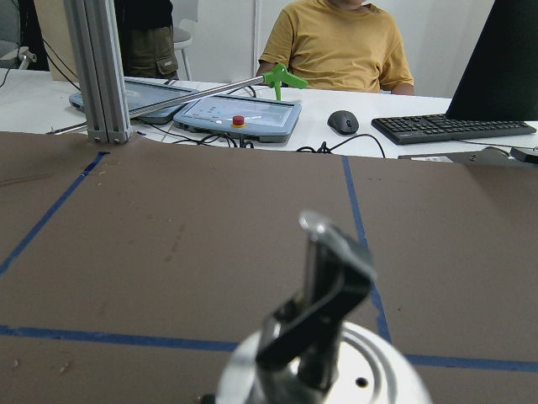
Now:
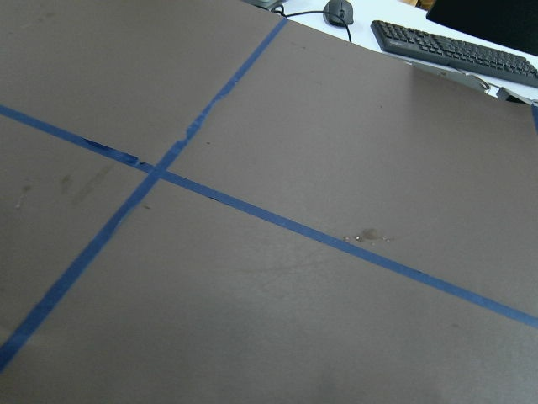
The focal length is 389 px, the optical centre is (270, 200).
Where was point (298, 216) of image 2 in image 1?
[520, 355]
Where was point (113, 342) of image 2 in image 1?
out of view
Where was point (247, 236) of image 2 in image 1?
[504, 394]
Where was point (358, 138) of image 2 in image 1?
[490, 253]
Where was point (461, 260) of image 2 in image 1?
out of view
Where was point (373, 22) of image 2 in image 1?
[373, 121]
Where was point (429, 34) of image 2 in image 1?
[421, 117]
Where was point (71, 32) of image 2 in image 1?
[212, 239]
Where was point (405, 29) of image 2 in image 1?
[401, 118]
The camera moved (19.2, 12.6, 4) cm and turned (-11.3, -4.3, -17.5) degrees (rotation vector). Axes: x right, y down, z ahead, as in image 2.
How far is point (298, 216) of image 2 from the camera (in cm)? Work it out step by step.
Same point in image 1: (520, 355)
Lens distortion: small
With the camera's turn undone = (520, 355) rotated by (11.3, 4.3, 17.5) degrees = (496, 346)
Parallax in x = 496 - 298 = 198 px
Pixels from centre = 496 - 270 = 226 px
Depth = (focal length * move right - pixels from centre * move ahead) / parallax = (389 * 19.2 - 226 * 4) / 198 = (7468.8 - 904) / 198 = 6564.8 / 198 = 33.2 cm
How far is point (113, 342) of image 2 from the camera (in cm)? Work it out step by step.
Same point in image 1: out of view, so can't triangulate
Depth by eye: about 22.7 cm
